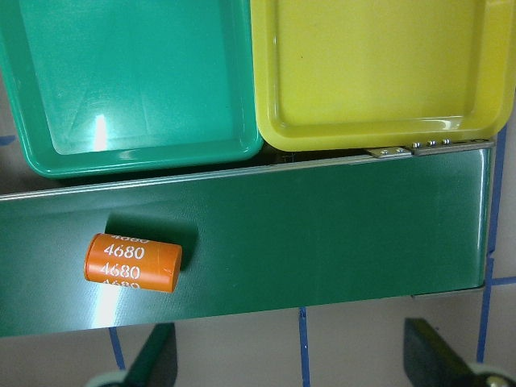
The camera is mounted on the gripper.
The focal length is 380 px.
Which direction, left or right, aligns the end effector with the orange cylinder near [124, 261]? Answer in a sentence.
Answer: The lateral correction needed for the orange cylinder near [124, 261] is to the left.
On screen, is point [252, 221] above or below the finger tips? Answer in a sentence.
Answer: Point [252, 221] appears above the finger tips in the image.
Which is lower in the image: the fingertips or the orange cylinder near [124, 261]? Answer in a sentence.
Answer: In the image, the fingertips appear lower than the orange cylinder near [124, 261].
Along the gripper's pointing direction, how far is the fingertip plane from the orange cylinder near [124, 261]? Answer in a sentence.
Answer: The along-axis distance from the fingertips to the orange cylinder near [124, 261] works out to 18.6 centimeters.
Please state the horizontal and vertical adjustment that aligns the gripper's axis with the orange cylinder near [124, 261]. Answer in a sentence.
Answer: The in-plane displacement from the gripper axis to the orange cylinder near [124, 261] amounts to 13.8 centimeters left and 2.6 centimeters down.
